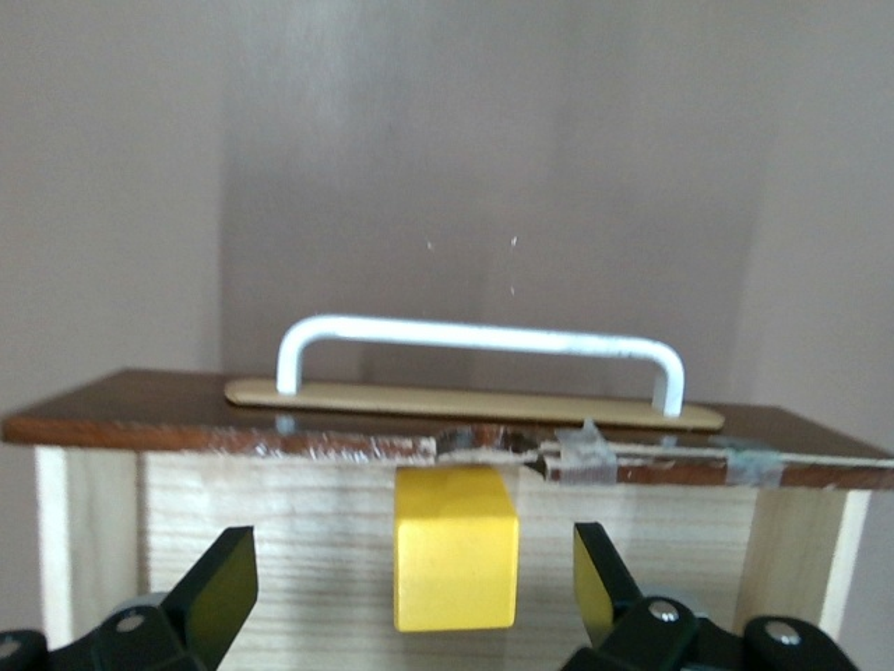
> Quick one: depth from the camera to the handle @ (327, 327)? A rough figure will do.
21 centimeters
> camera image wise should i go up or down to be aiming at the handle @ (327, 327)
up
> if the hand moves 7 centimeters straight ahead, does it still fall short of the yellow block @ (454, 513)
nope
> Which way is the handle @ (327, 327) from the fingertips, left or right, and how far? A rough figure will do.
4 centimeters left
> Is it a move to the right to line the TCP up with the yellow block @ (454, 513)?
yep
